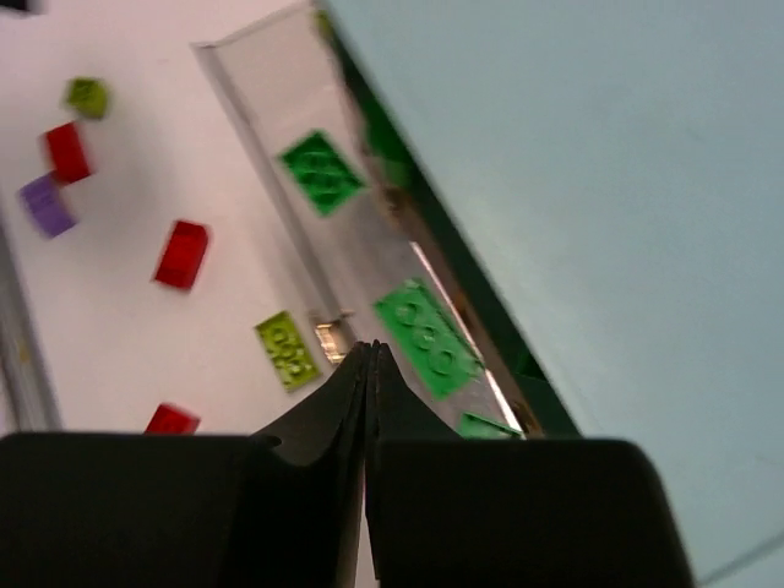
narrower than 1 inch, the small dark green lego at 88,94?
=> Nope.
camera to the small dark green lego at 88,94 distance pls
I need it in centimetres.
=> 48.3
